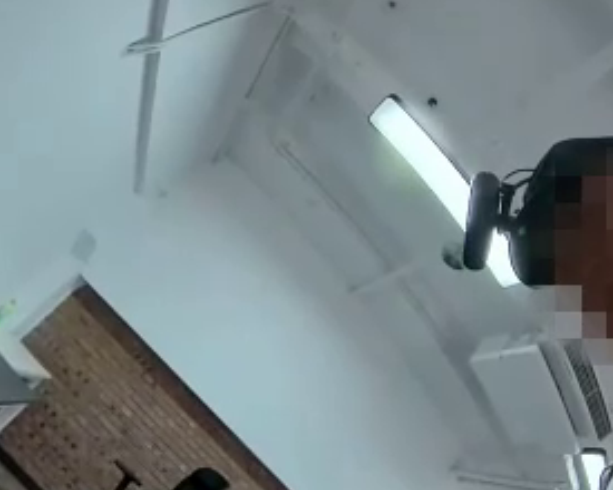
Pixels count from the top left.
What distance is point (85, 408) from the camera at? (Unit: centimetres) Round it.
179
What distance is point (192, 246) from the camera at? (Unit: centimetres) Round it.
254
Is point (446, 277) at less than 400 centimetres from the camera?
Yes
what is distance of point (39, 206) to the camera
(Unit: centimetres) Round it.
144
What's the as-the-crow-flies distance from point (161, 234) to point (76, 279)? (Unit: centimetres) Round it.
72
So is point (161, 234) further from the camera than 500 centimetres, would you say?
No
